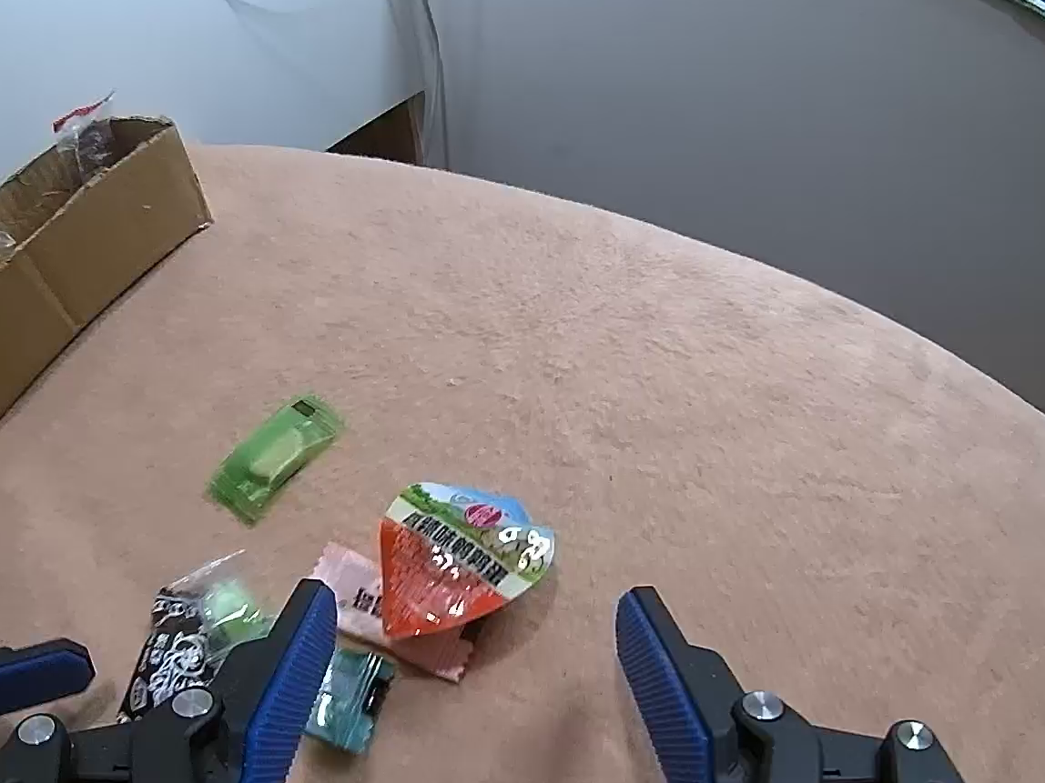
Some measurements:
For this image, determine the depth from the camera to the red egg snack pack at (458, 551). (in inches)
5 in
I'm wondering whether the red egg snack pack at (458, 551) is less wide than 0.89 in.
No
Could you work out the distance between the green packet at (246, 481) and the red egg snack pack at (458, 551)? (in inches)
3 in
